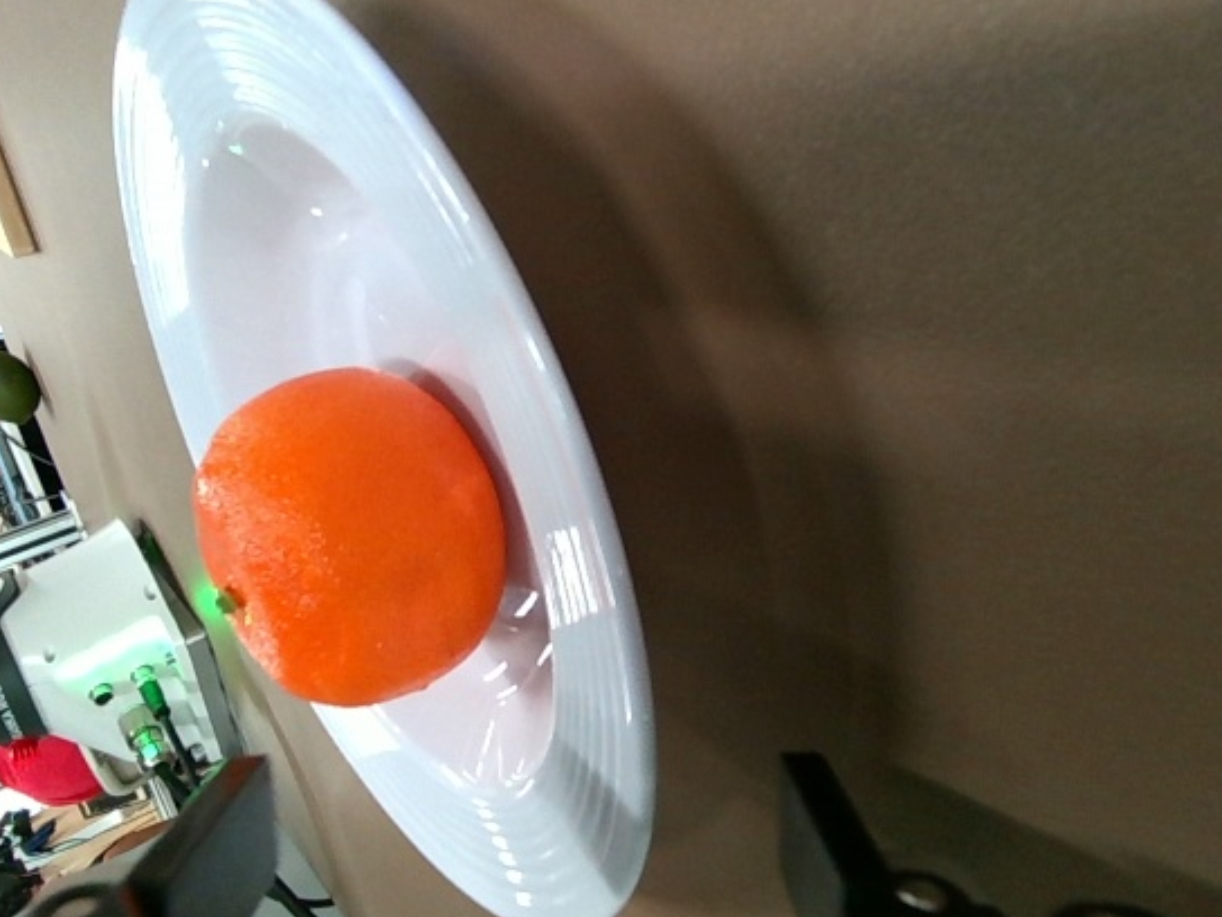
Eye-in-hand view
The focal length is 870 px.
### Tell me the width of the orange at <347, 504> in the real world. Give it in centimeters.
6.2

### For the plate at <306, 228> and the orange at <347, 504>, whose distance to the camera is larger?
plate

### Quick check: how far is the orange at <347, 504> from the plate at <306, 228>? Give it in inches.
3.0

